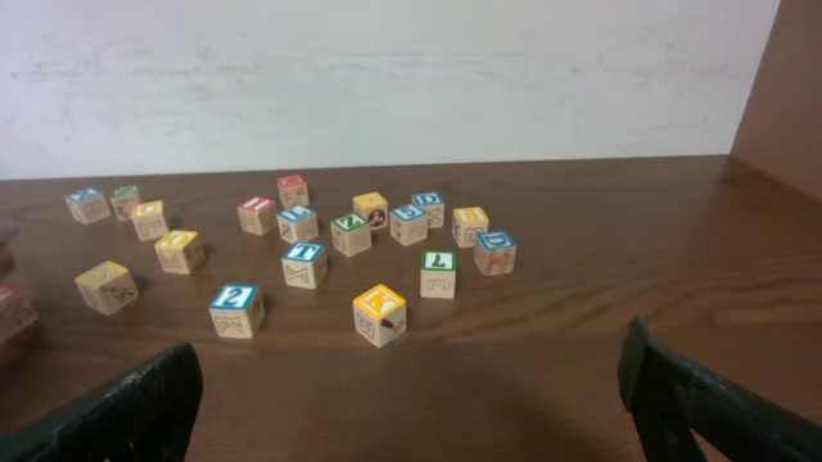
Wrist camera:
Straight-line distance, gripper fingertips to the wooden cube @ 107,286? (in centimetres)
About 34.9 cm

For alignment with the block @ 380,303, is a rightward move of the end effector required? (yes/no)
No

How far forward is the block @ 380,303, measured from the fingertips along where the gripper points? (in centimetres)
About 19.0 cm

